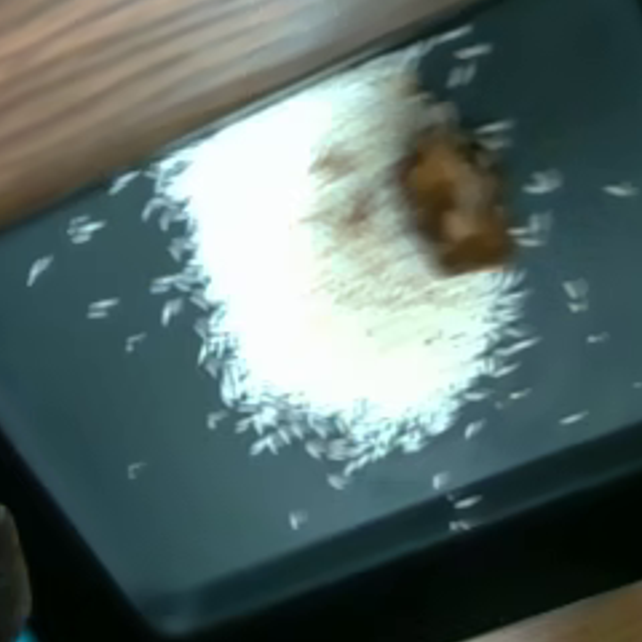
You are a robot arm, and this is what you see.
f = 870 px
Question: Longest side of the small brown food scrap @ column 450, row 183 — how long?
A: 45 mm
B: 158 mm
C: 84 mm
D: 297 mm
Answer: A

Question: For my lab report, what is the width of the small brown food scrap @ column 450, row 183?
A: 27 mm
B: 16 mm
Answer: A

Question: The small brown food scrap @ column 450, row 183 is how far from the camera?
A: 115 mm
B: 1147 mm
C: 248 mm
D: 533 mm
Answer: C

